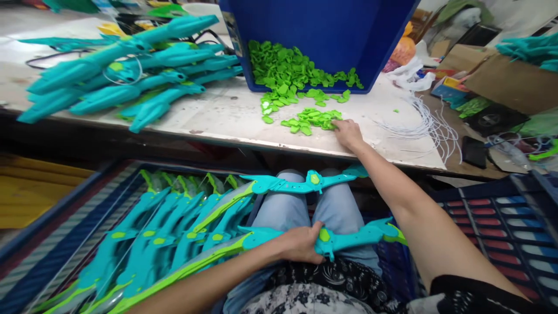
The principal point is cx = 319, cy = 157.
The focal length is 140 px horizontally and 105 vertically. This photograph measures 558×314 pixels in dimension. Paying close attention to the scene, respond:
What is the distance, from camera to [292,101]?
48.5cm

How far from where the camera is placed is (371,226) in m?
0.38

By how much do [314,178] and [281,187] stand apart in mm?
100

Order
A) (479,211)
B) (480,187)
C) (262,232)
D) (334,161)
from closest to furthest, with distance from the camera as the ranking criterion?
(262,232) < (479,211) < (480,187) < (334,161)

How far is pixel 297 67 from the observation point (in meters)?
0.51

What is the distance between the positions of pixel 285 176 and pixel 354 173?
229 millimetres

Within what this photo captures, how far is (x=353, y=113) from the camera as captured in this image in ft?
1.66

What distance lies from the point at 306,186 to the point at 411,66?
2.824 ft

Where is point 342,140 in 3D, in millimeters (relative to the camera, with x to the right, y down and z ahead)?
(62, -61, 380)

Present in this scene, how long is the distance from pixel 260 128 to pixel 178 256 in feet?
2.23

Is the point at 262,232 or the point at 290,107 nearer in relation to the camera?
the point at 262,232

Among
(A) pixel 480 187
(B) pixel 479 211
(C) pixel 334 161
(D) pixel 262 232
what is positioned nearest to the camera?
(D) pixel 262 232

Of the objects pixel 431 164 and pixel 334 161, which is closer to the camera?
pixel 431 164

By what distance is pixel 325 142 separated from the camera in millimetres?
406

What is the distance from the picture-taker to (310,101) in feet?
1.65

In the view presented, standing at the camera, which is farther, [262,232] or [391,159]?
[391,159]

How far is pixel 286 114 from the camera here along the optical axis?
1.455ft

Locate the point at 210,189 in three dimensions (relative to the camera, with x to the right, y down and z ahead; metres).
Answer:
(-0.545, 0.210, 0.692)

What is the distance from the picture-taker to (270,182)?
0.40 m

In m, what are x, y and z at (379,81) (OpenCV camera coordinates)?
(0.289, -0.483, 0.669)

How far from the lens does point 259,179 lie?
0.41 metres

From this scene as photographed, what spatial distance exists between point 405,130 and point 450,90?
0.43m

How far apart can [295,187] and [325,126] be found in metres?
0.26
